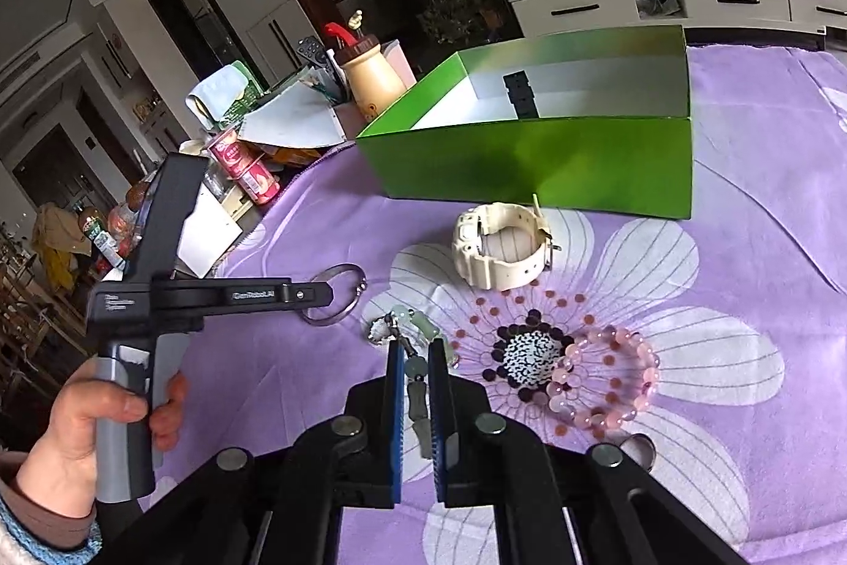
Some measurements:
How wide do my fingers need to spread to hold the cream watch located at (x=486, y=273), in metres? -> approx. 0.062 m
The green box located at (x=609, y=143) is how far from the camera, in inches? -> approx. 7.7 in
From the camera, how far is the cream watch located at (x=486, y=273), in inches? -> approx. 8.6 in
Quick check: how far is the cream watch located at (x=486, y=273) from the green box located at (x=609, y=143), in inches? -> approx. 4.2 in
